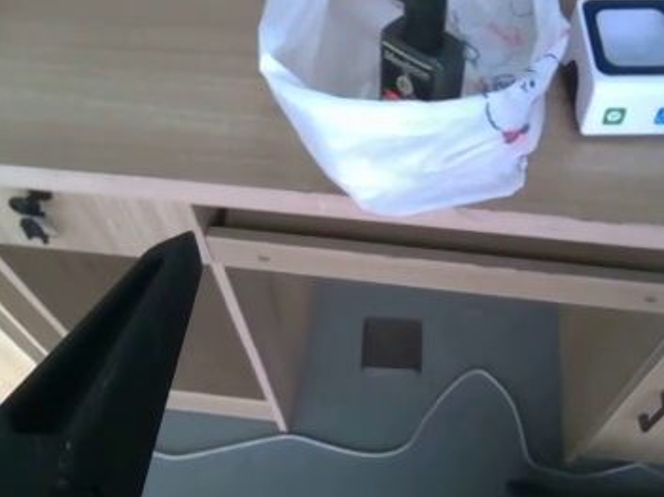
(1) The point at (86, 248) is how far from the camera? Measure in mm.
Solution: 665
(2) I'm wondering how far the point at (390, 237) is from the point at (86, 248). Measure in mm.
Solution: 314
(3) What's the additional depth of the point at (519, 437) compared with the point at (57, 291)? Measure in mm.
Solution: 213
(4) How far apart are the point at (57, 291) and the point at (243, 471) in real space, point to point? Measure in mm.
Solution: 448
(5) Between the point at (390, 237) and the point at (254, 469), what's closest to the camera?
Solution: point at (390, 237)
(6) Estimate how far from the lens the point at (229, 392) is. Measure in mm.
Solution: 1042
